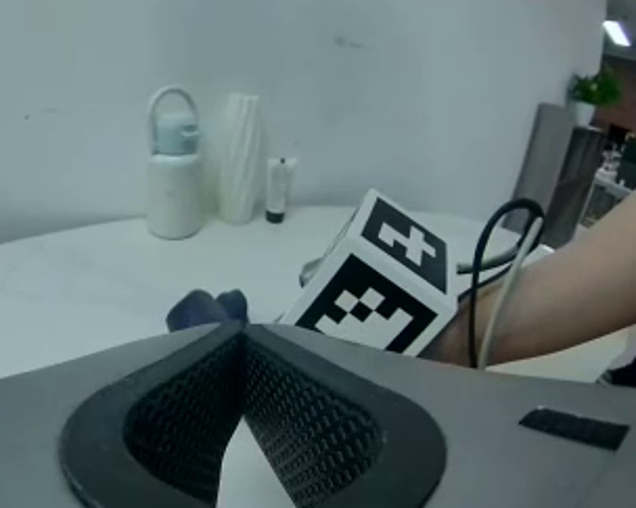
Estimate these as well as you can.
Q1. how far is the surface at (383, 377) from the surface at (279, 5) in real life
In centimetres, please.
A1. Just about 52.1 centimetres.

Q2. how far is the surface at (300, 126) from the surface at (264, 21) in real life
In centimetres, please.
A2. Just about 19.3 centimetres.

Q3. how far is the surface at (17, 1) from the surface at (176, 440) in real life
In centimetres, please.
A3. Just about 50.6 centimetres.

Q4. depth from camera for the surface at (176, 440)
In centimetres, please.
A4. Its depth is about 7.4 centimetres.

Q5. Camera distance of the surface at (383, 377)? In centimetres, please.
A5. The depth is 8.3 centimetres.

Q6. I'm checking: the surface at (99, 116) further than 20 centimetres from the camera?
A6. yes

